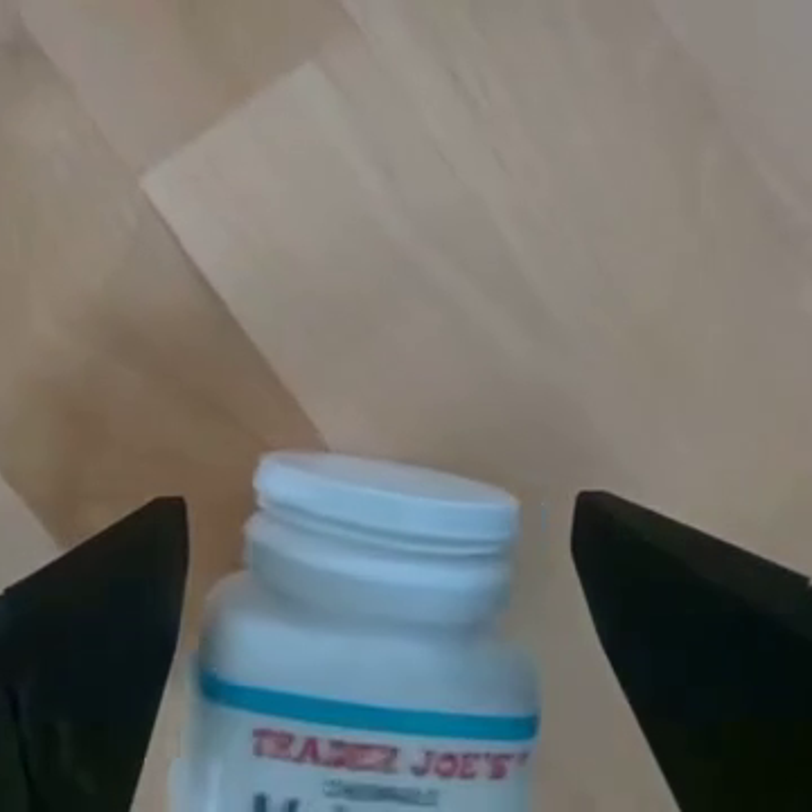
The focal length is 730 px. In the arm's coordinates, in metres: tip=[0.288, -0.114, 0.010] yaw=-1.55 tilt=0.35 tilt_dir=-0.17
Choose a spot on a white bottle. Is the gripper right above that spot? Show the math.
White bottle: pixel (371, 655)
Spot straight below the gripper: (394, 531)
Offset right in the image ≈ -0.005 m
Offset up in the image ≈ -0.013 m
Image right, in the arm's axes = (cos(yaw), sin(yaw)) = (cos(-1.55), sin(-1.55)) = (0.021, -1.000)
Image up, in the arm's axes = (-sin(yaw), cos(yaw)) = (1.000, 0.021)
Move = offset right * image right + offset up * image up = -0.005 * (0.021, -1.000) + (-0.013) * (1.000, 0.021) = (-0.013, 0.005) m
Goal = tip + move = (0.288, -0.114) + (-0.013, 0.005) = (0.275, -0.109) m
Distance to move = sqrt((-0.013)^2 + 0.005^2) = 0.014 m
Lined up (within 0.02 m)? 0.014 < 0.02, so yes
